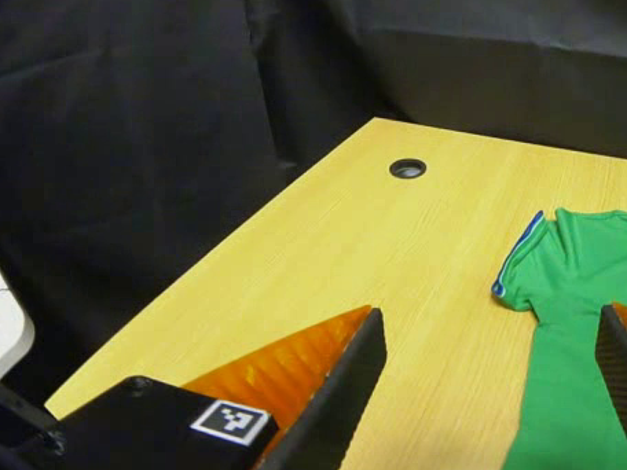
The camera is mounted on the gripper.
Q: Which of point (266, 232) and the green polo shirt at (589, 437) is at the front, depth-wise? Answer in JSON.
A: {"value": "green polo shirt at (589, 437)"}
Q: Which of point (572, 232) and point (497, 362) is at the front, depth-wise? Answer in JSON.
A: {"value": "point (497, 362)"}
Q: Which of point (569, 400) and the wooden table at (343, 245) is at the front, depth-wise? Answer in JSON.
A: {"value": "point (569, 400)"}
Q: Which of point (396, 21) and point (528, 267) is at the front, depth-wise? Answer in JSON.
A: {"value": "point (528, 267)"}
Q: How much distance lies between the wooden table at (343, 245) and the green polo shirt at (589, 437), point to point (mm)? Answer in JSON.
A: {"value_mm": 332}
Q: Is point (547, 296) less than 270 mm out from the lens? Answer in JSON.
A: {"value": false}
